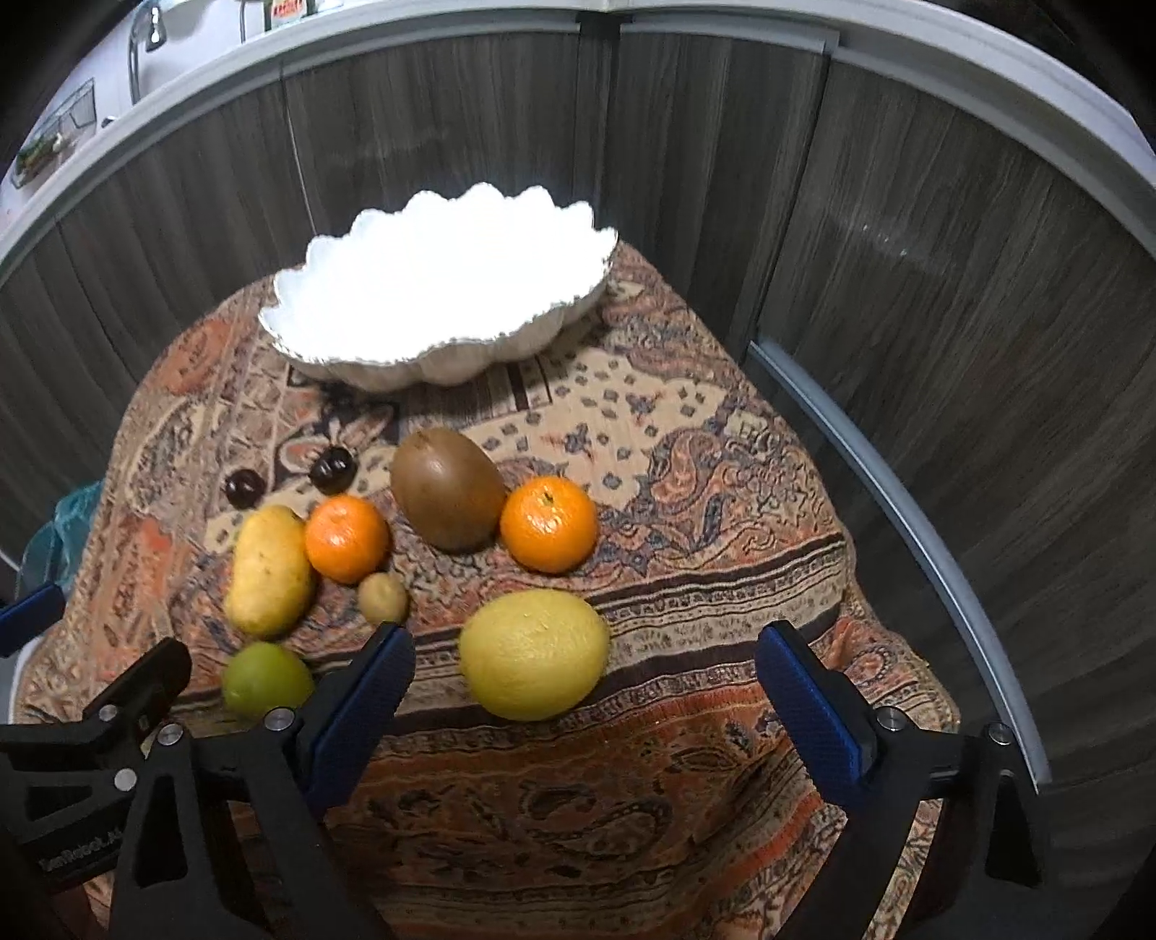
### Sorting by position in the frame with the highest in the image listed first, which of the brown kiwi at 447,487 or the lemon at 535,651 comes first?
the brown kiwi

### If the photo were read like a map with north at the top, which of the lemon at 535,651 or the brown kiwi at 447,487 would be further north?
the brown kiwi

